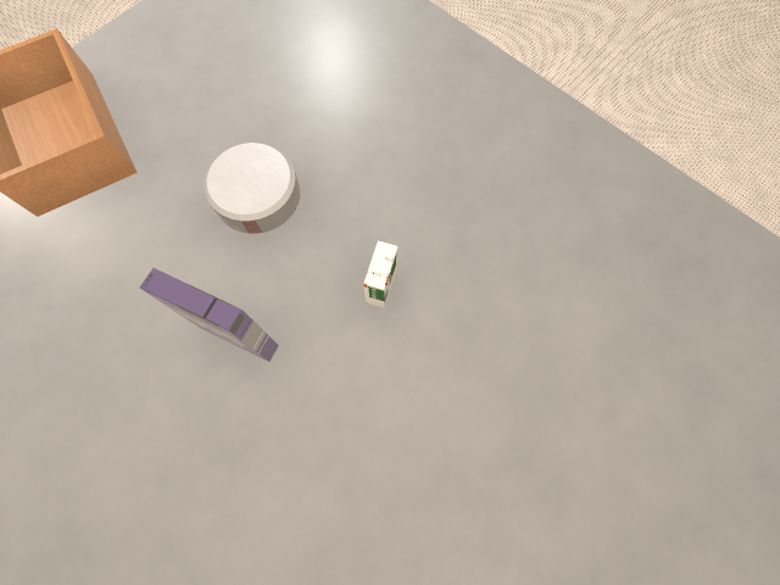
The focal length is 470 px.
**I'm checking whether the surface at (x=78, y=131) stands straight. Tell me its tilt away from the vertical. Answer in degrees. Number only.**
90

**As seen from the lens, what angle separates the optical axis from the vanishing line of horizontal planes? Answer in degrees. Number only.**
71

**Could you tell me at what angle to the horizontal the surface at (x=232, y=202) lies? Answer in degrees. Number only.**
0

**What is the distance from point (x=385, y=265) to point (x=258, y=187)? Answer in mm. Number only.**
145

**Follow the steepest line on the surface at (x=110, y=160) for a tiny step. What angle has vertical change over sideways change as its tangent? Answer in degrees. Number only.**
90

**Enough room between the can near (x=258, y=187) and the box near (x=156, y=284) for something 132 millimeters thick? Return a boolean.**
false

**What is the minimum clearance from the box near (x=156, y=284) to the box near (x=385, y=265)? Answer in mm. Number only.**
87

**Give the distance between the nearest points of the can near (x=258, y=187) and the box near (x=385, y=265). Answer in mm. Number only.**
98

